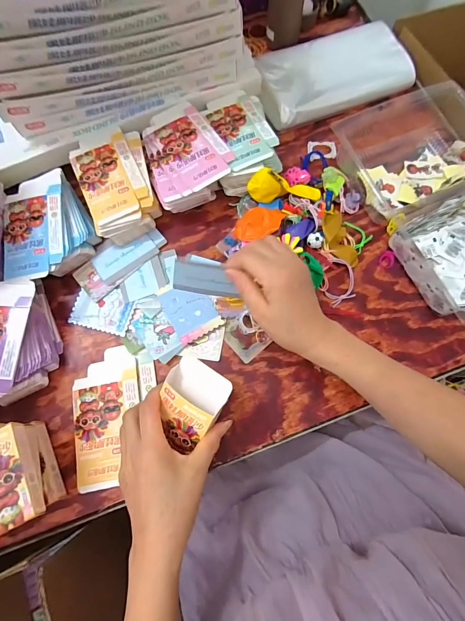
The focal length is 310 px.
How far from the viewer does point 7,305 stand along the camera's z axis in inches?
15.31

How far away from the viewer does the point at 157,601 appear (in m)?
0.27

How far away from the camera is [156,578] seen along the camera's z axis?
0.27 metres

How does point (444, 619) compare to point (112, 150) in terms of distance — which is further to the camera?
point (112, 150)

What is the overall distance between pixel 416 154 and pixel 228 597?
2.143 feet

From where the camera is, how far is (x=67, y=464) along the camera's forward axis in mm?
382

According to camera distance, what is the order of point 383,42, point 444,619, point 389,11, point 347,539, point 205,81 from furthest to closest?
point 389,11, point 383,42, point 205,81, point 347,539, point 444,619

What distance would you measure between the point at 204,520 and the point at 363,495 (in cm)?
20.6

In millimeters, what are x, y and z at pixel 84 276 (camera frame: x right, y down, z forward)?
(-213, -49, 453)

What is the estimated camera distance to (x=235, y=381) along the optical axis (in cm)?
40.7

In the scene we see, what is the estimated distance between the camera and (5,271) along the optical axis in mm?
422

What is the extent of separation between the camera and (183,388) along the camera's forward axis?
1.134 feet

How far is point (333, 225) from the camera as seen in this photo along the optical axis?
17.36 inches

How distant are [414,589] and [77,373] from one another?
0.40 m

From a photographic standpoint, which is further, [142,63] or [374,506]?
[142,63]

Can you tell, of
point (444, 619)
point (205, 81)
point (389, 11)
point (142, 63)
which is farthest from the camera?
point (389, 11)

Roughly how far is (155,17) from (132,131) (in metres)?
0.14

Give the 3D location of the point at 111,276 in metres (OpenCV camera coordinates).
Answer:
(-0.173, -0.048, 0.448)

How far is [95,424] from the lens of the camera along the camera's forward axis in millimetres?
390

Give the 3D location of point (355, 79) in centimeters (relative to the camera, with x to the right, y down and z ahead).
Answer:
(20.6, -38.6, 52.6)

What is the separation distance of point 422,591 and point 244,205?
1.421 feet

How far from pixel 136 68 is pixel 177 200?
6.92 inches

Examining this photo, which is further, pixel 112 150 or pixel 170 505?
pixel 112 150
